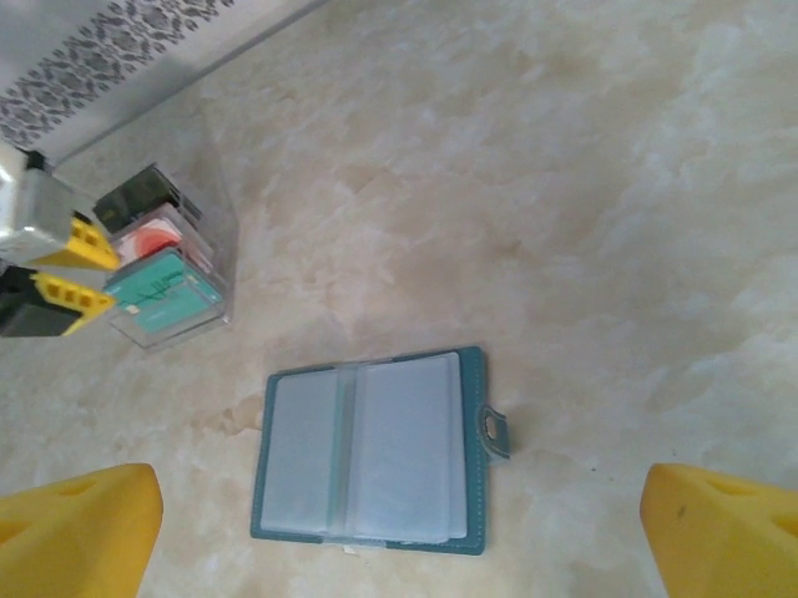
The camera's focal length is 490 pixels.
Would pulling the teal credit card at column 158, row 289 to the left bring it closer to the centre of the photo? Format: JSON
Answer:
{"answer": "no"}
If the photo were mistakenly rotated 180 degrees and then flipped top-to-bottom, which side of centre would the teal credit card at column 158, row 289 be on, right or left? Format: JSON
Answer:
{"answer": "right"}
